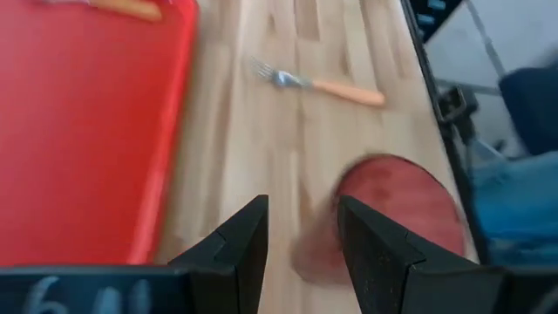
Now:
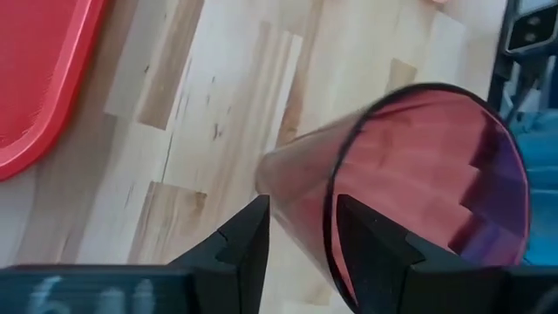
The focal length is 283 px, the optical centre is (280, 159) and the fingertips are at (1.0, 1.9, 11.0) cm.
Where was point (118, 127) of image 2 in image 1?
[184, 245]
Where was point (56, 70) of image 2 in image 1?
[145, 214]
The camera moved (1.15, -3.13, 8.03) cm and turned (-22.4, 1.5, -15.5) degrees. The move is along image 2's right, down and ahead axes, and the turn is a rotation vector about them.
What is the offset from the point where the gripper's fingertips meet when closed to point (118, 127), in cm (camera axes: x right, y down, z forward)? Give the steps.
Match in image 1: (184, 245)
Lens distortion: small
With the camera's turn undone = (184, 245) rotated by (22.4, -1.5, 15.5) degrees = (173, 104)
Parallax in x = 173 − 118 = 55 px
Pixels from centre = 173 − 280 = -107 px
Depth = (focal length × move right − pixels from centre × move ahead) ÷ parallax = (283 × 1.15 − (-107) × 8.03) ÷ 55 = (325.45 − (-859.21)) ÷ 55 = 1184.66 ÷ 55 = 21.5 cm
Right of the camera ≈ -12.5 cm
Down from the camera ≈ -2.4 cm
From the fingertips = (right, down, depth) − fingertips = (-12.5, -2.4, 21.5) − (1.0, 1.9, 11.0) = (-13.5, -4.3, 10.5) cm
Between the fingers? no
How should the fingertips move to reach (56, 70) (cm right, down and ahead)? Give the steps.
Match in image 1: (145, 214)
Lens distortion: small
With the camera's turn undone = (145, 214) rotated by (22.4, -1.5, 15.5) degrees = (137, 62)
Parallax in x = 137 − 56 = 81 px
Pixels from centre = 137 − 280 = -143 px
Depth = (focal length × move right − pixels from centre × move ahead) ÷ parallax = (283 × 1.15 − (-143) × 8.03) ÷ 81 = (325.45 − (-1148.29)) ÷ 81 = 1473.74 ÷ 81 = 18.2 cm
Right of the camera ≈ -14.6 cm
Down from the camera ≈ -5.8 cm
From the fingertips = (right, down, depth) − fingertips = (-14.6, -5.8, 18.2) − (1.0, 1.9, 11.0) = (-15.6, -7.7, 7.2) cm
Between the fingers? no
